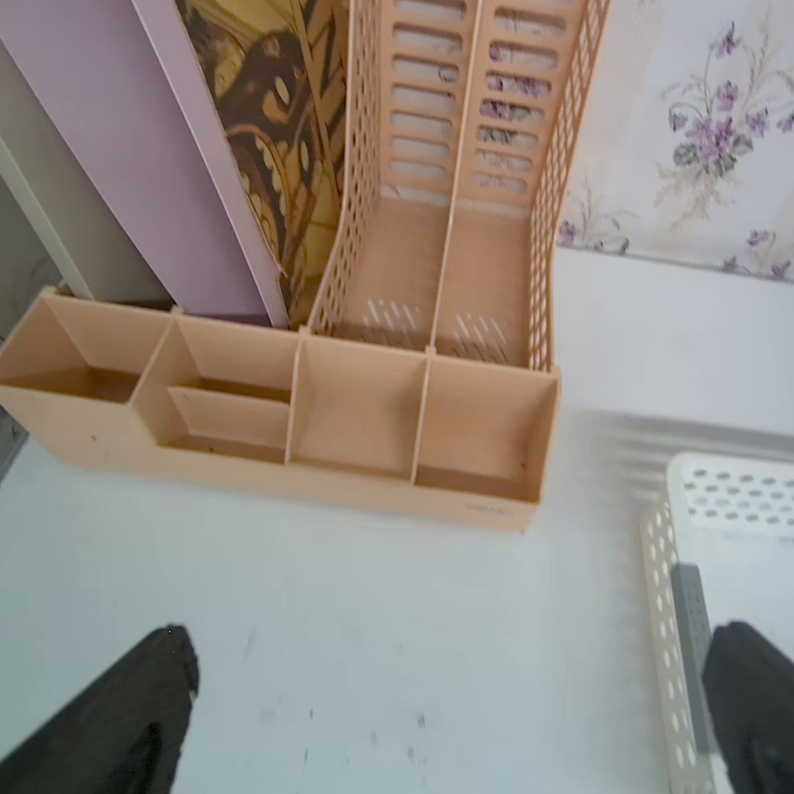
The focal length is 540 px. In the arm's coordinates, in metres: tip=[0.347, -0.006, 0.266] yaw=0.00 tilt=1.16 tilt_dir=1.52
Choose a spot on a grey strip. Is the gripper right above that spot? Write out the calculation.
Grey strip: at (695, 629)
Spot straight below the gripper: (398, 765)
Offset right in the picture ≈ 0.142 m
Offset up in the picture ≈ 0.046 m
Picture right, in the arm's axes = (cos(yaw), sin(yaw)) = (cos(0.00), sin(0.00)) = (1.000, 0.000)
Picture up, in the arm's axes = (-sin(yaw), cos(yaw)) = (0.000, 1.000)
Move = offset right · picture right + offset up · picture up = 0.142 · (1.000, 0.000) + 0.046 · (0.000, 1.000) = (0.142, 0.046) m
Goal = tip + move = (0.347, -0.006) + (0.142, 0.046) = (0.489, 0.040) m
Distance to move = √(0.142² + 0.046²) = 0.149 m
Lined up (within 0.02 m)? 0.149 ≥ 0.02, so no
